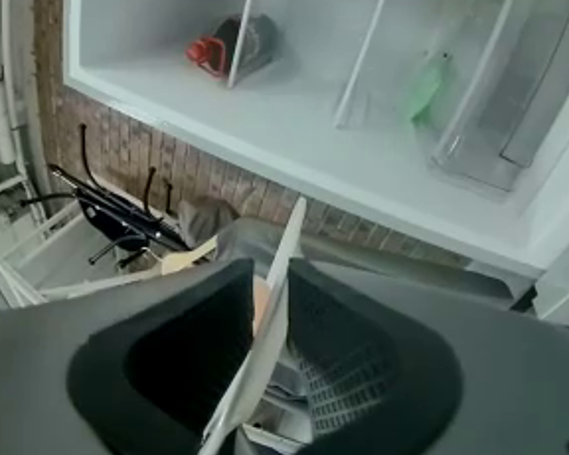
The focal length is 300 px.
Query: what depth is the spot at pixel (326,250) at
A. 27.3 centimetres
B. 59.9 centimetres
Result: B
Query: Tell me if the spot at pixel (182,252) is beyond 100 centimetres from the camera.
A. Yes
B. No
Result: B
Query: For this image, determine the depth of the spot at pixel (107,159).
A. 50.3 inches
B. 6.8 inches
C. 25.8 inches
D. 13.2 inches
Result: A
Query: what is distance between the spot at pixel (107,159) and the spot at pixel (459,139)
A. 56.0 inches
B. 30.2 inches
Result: A
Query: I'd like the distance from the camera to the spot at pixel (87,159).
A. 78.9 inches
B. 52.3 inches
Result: B
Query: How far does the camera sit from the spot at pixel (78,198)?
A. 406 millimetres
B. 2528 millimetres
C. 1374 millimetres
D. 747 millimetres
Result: D
